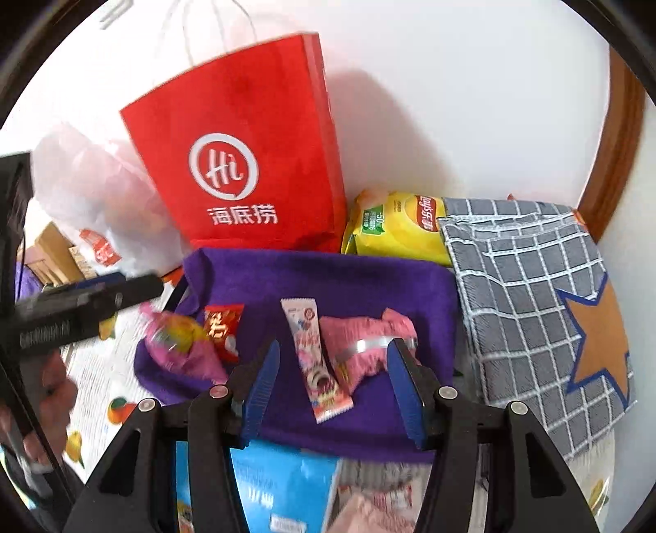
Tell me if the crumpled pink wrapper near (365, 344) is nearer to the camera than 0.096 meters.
no
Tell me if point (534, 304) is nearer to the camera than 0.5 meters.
yes
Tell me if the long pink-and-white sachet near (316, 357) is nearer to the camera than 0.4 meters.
yes
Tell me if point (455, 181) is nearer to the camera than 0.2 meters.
no
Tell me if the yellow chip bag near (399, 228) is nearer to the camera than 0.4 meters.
yes
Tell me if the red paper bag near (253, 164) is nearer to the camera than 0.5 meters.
yes
